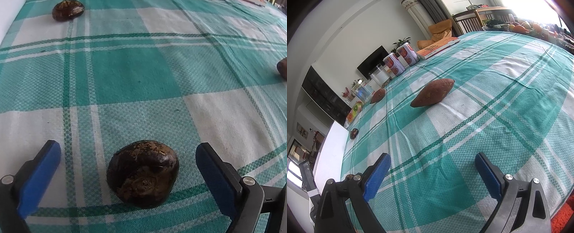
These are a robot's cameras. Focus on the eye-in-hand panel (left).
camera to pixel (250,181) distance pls It's roughly 0.073 m from the lens.
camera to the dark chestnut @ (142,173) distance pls It's roughly 0.089 m from the lens.
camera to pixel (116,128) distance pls It's roughly 0.129 m from the lens.
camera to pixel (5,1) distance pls It's roughly 0.150 m from the lens.
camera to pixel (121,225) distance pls It's roughly 0.095 m from the lens.
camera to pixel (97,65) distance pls It's roughly 0.159 m from the lens.
